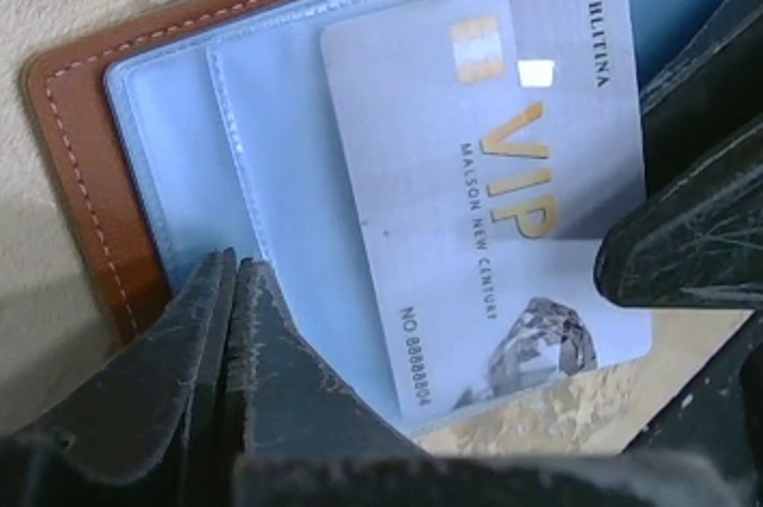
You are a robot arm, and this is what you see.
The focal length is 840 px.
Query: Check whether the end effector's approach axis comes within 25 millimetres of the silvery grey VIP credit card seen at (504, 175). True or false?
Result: False.
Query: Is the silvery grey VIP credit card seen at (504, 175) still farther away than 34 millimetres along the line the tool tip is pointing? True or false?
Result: False.
